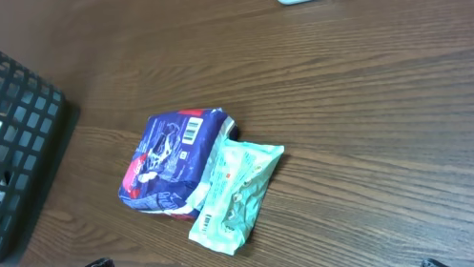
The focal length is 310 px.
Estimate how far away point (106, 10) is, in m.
0.751
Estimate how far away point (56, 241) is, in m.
0.519
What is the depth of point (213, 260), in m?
0.352
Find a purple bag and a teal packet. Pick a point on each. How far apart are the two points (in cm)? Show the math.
Purple bag: pixel (165, 187), depth ≈ 34.0 cm
Teal packet: pixel (247, 159), depth ≈ 33.6 cm
Offset in the image plane ≈ 9.5 cm
Depth offset = 34.0 − 33.6 = 0.4 cm
Straight-line distance = √(offset in the image plane² + depth offset²) = √(9.5² + 0.4²) = 9.5 cm
